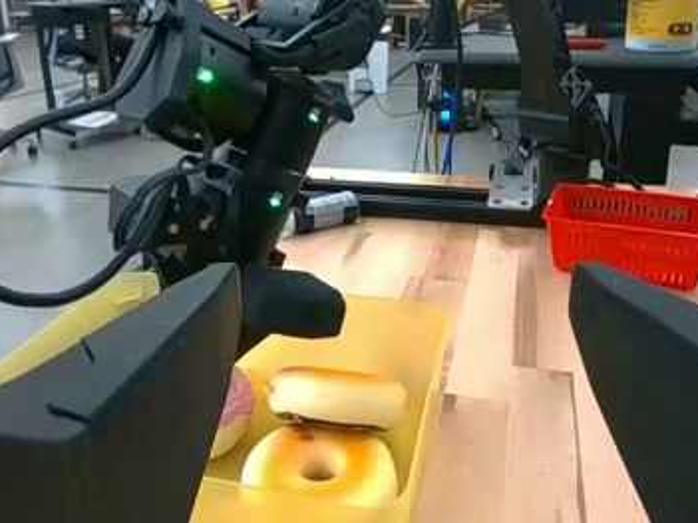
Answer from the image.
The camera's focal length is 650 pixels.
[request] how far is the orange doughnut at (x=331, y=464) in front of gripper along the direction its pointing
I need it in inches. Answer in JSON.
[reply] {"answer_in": 6.8}
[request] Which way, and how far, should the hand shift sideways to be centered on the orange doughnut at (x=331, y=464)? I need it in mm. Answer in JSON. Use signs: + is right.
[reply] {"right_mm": -22}
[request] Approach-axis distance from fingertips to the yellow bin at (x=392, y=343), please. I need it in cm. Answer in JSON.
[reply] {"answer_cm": 28.2}
